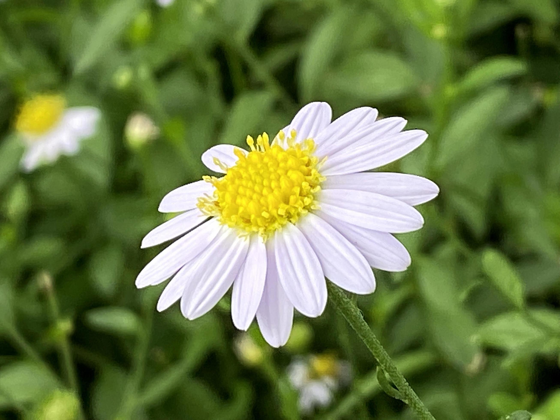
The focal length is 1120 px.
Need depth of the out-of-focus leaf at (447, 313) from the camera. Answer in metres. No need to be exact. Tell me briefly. 0.14 meters or so.
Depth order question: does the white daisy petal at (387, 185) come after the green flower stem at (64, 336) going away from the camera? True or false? false
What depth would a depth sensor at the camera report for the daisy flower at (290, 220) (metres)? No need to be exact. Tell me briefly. Maybe 0.10 meters.
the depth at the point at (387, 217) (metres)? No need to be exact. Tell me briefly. Maybe 0.09 meters.
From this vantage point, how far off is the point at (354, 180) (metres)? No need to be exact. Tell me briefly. I'd say 0.10 meters.
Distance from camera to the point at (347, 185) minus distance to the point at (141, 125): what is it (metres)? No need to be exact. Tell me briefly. About -0.06 meters.
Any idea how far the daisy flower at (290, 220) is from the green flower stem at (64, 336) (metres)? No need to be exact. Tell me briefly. Estimated: 0.06 meters.
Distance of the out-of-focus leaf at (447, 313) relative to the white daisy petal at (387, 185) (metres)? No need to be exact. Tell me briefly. Looks like 0.05 meters.
